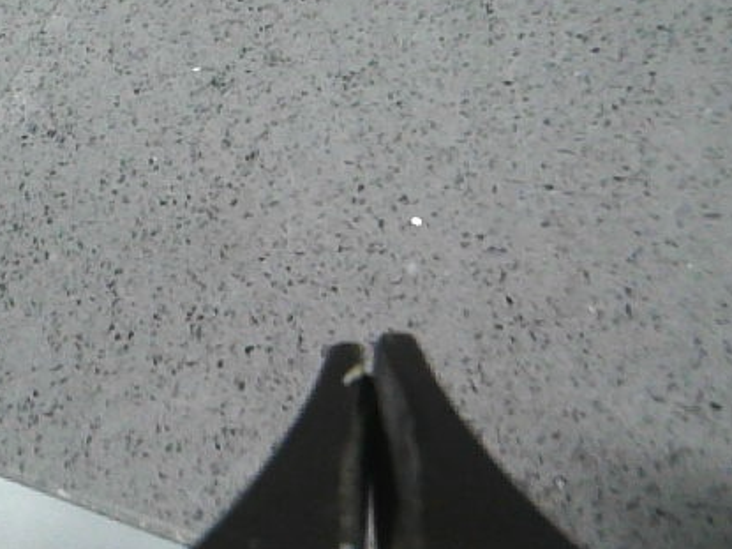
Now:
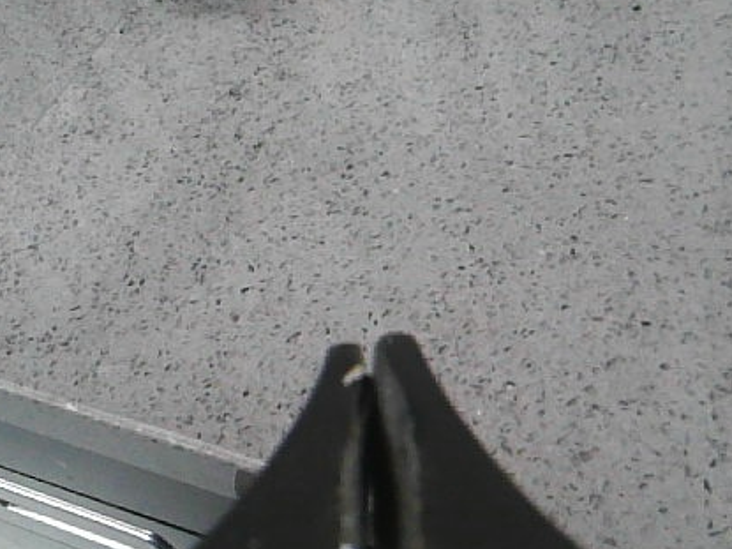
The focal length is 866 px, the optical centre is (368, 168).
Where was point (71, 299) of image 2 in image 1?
[51, 355]
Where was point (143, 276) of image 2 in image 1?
[131, 328]
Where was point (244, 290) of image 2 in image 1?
[248, 349]
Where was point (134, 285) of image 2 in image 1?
[122, 339]
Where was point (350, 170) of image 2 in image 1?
[361, 192]
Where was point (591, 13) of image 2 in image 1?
out of view
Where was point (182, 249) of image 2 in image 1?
[173, 294]
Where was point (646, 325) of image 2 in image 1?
[717, 412]
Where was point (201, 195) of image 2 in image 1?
[190, 221]
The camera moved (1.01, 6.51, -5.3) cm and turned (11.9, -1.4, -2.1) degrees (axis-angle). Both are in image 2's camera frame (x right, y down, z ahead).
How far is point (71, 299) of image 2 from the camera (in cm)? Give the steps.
In image 1: (51, 355)
Lens distortion: small
Corrected for the turn = (51, 355) rotated by (-11.9, 1.4, 2.1) degrees = (44, 540)
Disparity in y = 540 - 299 = 241 px
Pixels from centre = 540 - 168 = 372 px
Depth = (focal length * move down - pixels from centre * move ahead) / disparity = (866 * 6.51 - 372 * (-5.3)) / 241 = (5637.66 - (-1971.6)) / 241 = 7609.26 / 241 = 31.6 cm
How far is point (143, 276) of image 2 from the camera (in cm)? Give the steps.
In image 1: (131, 328)
Lens distortion: small
Corrected for the turn = (131, 328) rotated by (-11.9, 1.4, 2.1) degrees = (130, 513)
Disparity in y = 513 - 276 = 237 px
Pixels from centre = 513 - 168 = 345 px
Depth = (focal length * move down - pixels from centre * move ahead) / disparity = (866 * 6.51 - 345 * (-5.3)) / 237 = (5637.66 - (-1828.5)) / 237 = 7466.16 / 237 = 31.5 cm
